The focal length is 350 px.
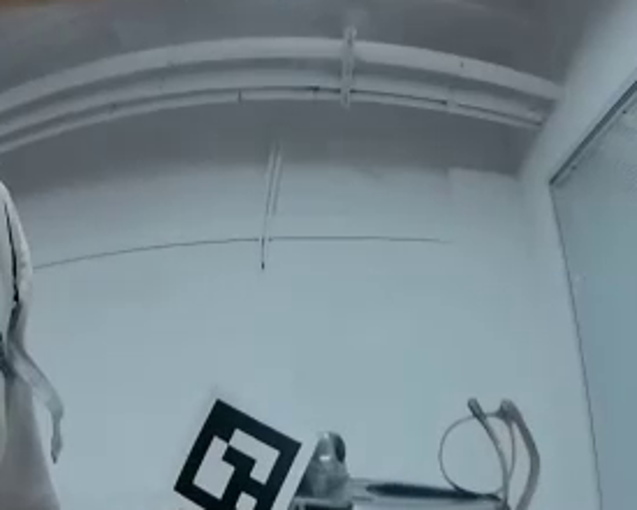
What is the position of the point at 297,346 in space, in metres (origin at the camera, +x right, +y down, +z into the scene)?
(-0.101, 0.379, 1.545)

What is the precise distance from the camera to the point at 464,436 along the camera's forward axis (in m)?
1.246

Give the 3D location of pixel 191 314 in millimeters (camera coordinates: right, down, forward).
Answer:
(-575, 236, 1682)

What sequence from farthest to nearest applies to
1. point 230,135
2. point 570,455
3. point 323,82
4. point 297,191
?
point 230,135 > point 297,191 > point 323,82 > point 570,455

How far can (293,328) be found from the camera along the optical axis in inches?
62.43

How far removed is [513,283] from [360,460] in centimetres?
111.4

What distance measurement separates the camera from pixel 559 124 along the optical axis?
1.473m

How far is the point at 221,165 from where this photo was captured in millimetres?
2061

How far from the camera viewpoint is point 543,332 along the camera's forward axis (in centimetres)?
141.6

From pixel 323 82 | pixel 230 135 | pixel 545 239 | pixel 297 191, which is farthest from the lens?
pixel 230 135

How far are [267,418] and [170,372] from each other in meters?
1.587

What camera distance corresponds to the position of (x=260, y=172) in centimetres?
200.8

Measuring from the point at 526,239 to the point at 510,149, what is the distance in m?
0.643

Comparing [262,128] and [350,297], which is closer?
[350,297]

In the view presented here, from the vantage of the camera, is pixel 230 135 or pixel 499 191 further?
pixel 230 135

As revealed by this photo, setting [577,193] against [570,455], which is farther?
[577,193]

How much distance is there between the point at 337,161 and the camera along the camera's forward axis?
2.004 meters

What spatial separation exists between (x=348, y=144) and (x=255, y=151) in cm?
48.7

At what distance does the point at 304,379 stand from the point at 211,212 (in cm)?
95.6

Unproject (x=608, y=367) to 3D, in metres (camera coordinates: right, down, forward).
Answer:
(1.044, 0.363, 0.943)

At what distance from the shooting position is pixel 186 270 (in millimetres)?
1787

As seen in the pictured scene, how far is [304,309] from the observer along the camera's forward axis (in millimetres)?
1619

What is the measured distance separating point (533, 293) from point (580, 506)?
108.0cm
